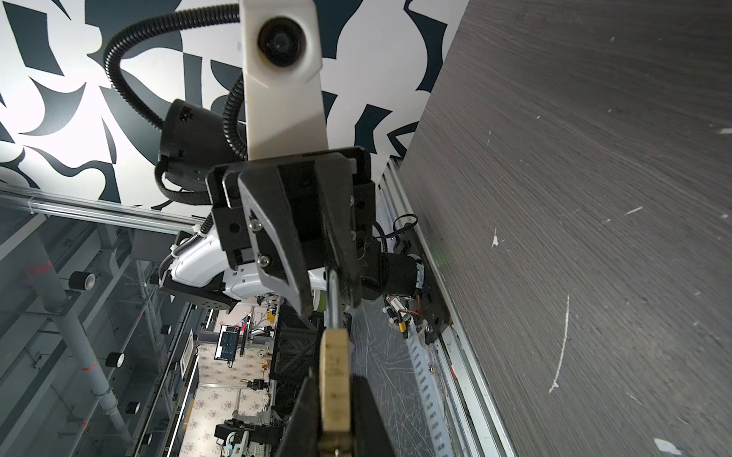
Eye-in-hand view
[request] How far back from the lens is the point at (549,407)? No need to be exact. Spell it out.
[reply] twenty-six centimetres
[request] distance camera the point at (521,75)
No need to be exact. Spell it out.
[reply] thirty-four centimetres
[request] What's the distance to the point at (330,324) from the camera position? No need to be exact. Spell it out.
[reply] nine centimetres
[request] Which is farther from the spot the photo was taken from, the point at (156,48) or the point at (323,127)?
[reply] the point at (156,48)
